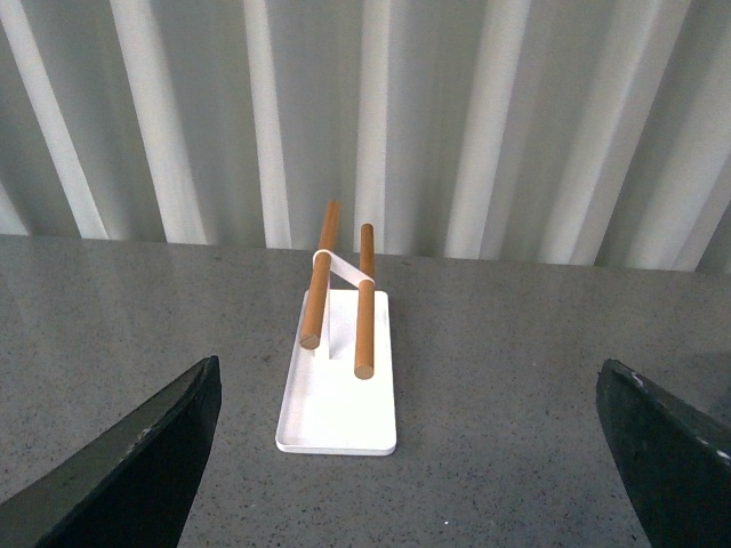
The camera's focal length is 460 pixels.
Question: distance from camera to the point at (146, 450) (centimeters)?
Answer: Somewhere near 7.1 centimeters.

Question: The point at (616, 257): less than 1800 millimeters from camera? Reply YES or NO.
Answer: YES

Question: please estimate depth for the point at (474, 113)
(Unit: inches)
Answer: Around 23.4 inches.

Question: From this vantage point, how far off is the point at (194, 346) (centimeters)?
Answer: I'd estimate 51.2 centimeters.

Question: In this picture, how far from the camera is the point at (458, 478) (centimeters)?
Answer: Estimated at 37.9 centimeters.

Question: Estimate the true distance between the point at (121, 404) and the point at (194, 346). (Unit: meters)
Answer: They're about 0.099 meters apart.

